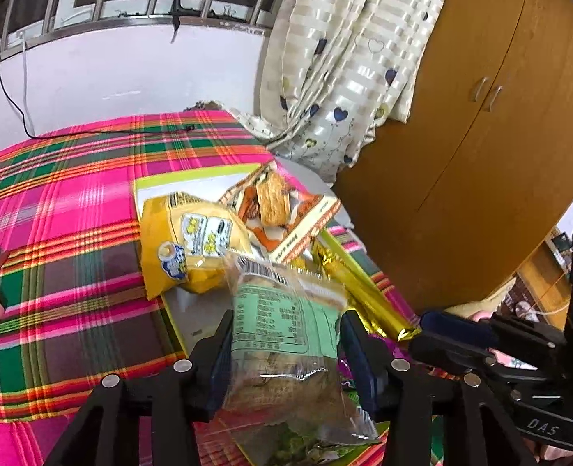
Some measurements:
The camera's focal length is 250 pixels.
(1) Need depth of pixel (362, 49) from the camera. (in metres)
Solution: About 0.577 metres.
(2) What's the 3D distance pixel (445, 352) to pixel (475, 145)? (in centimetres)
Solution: They're about 78.0 centimetres apart.
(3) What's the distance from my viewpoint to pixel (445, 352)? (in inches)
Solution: About 4.2 inches from the camera.
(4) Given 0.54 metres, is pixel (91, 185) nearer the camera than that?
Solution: yep
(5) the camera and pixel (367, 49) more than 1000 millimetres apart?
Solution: nope
